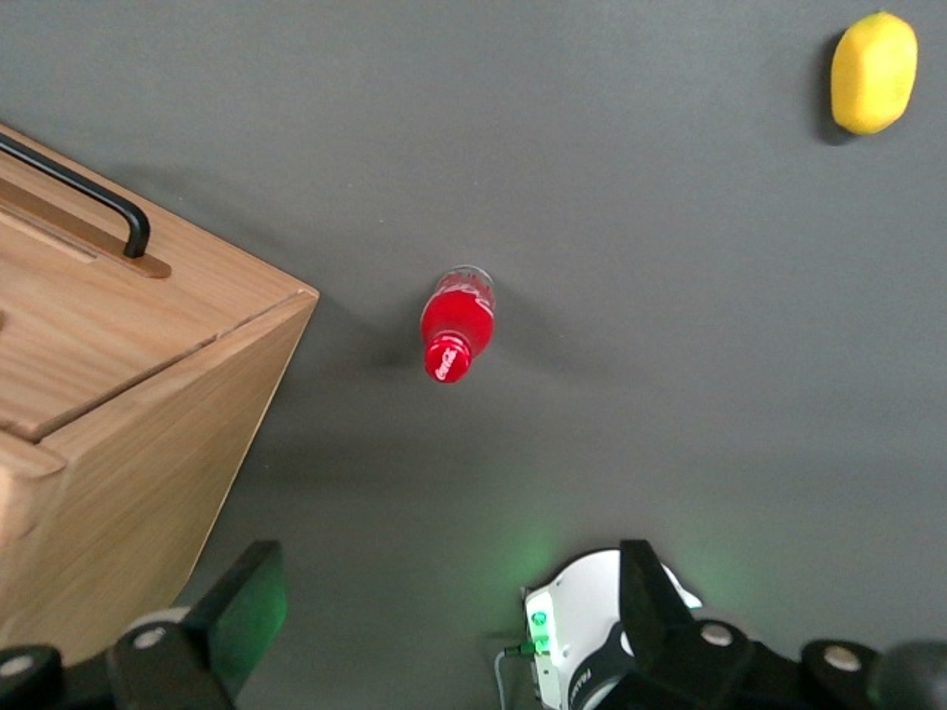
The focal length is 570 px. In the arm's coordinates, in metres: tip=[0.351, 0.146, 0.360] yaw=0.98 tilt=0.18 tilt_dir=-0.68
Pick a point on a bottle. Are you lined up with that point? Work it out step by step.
Bottle: at (459, 311)
Spot straight below the gripper: (470, 336)
Offset right in the picture ≈ -0.008 m
Offset up in the picture ≈ 0.009 m
Picture right, in the arm's axes = (cos(yaw), sin(yaw)) = (cos(0.98), sin(0.98)) = (0.557, 0.830)
Picture up, in the arm's axes = (-sin(yaw), cos(yaw)) = (-0.830, 0.557)
Move = offset right × picture right + offset up × picture up = -0.008 × (0.557, 0.830) + 0.009 × (-0.830, 0.557) = (-0.012, -0.002) m
New position = tip + move = (0.351, 0.146) + (-0.012, -0.002) = (0.339, 0.144) m
Length of the move = √((-0.012)² + (-0.002)²) = 0.012 m
Lined up (within 0.02 m)? 0.012 < 0.02, so yes
